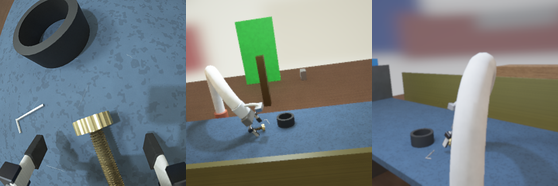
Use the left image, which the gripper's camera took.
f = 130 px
What is the vertical displacement of the roll of tape from the gripper axis in the end effector's frame?
Answer:
Up 3.9 inches.
Along the tool's pointing axis, how far past the tip is the roll of tape?
Answer:
1.2 inches.
how far to the hex key from the fingertips
Answer:
4.3 inches.
How far to the left or right of where the gripper is pointing is the roll of tape?
Answer:
Left 1.4 inches.
